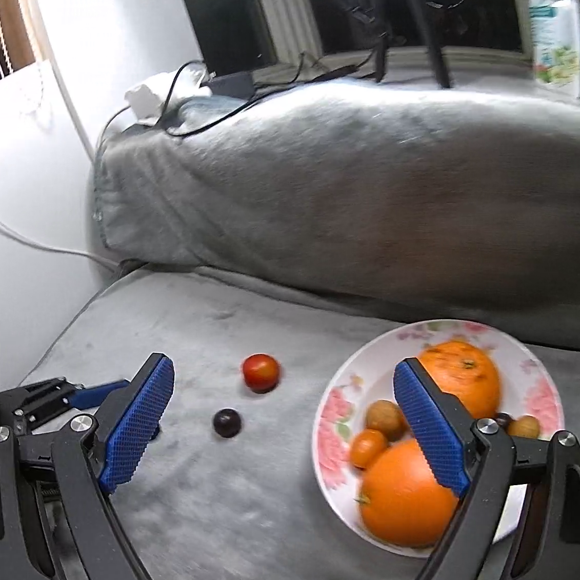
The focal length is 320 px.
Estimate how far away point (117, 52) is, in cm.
38.3
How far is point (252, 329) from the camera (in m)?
0.322
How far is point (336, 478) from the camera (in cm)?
16.8
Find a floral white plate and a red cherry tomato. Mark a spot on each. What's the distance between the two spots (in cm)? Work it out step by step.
Floral white plate: pixel (362, 382), depth ≈ 22.2 cm
Red cherry tomato: pixel (260, 368), depth ≈ 25.5 cm
Offset across the image ≈ 7.9 cm
Depth offset = 25.5 − 22.2 = 3.3 cm
Distance = √(offset across the image² + depth offset²) = √(7.9² + 3.3²) = 8.6 cm
